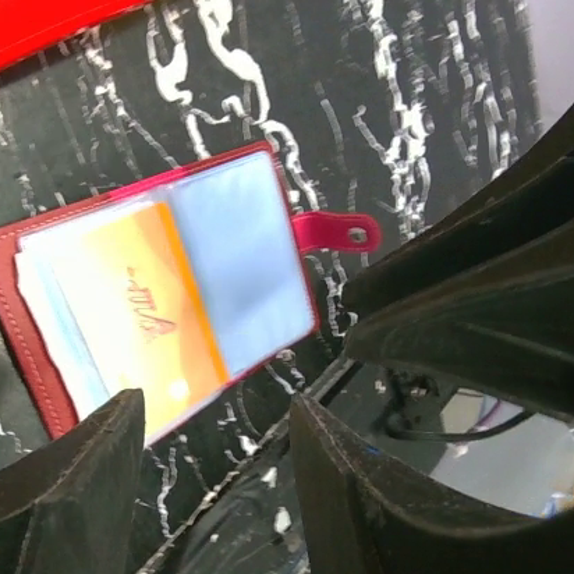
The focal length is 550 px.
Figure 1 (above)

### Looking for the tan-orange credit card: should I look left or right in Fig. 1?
left

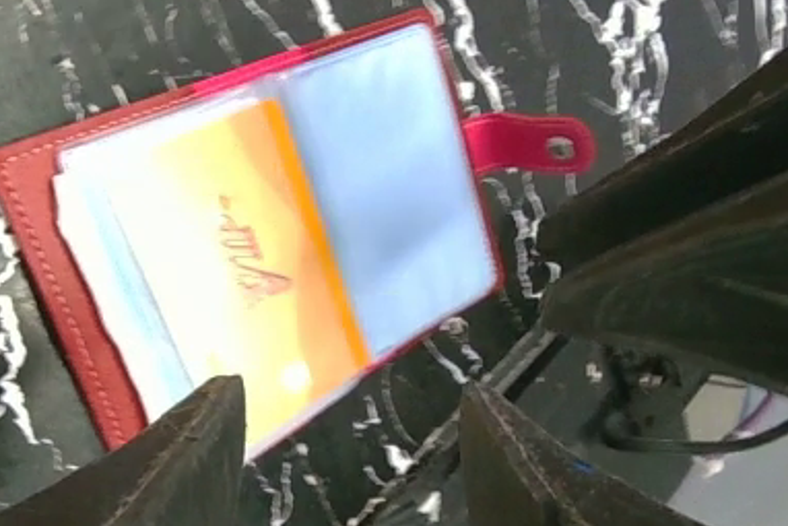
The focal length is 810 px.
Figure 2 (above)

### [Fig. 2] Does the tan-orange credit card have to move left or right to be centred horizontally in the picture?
right

